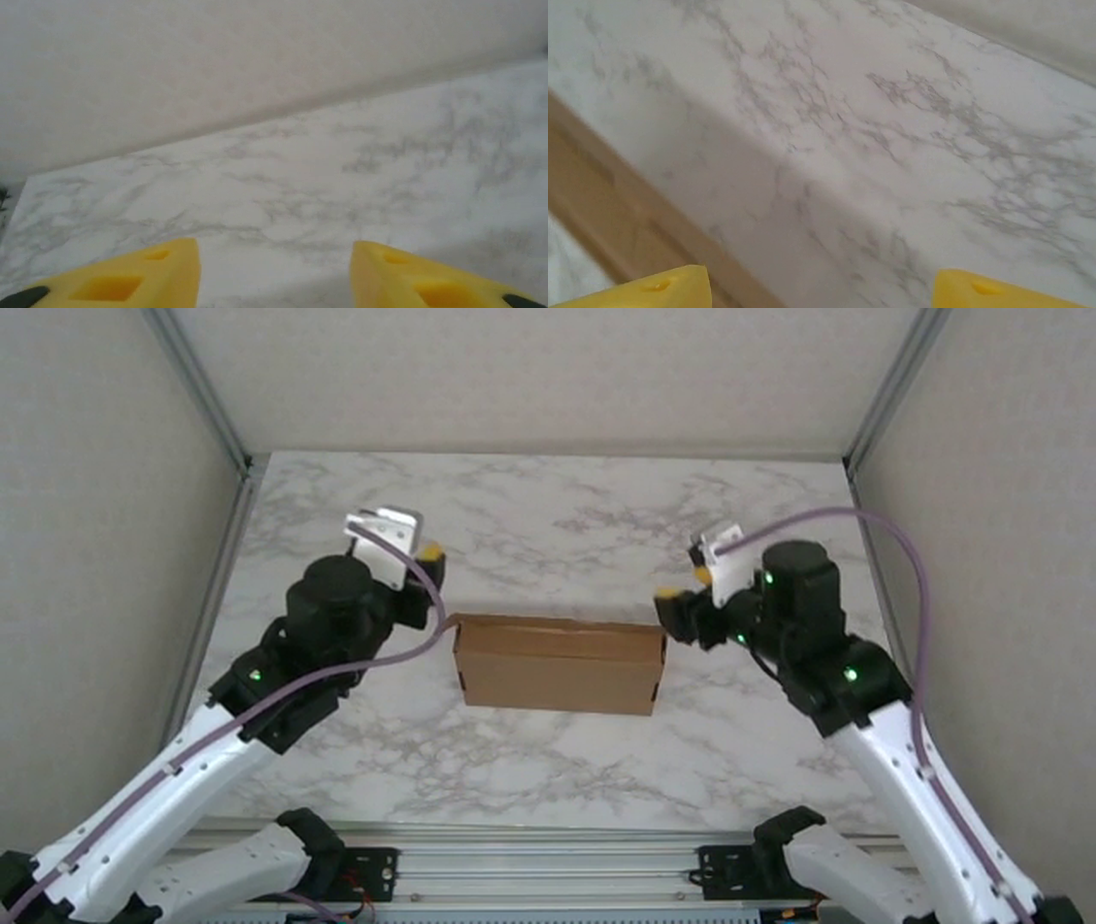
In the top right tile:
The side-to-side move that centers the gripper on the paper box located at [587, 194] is 141 mm left.
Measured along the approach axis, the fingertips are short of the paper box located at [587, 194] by 132 mm.
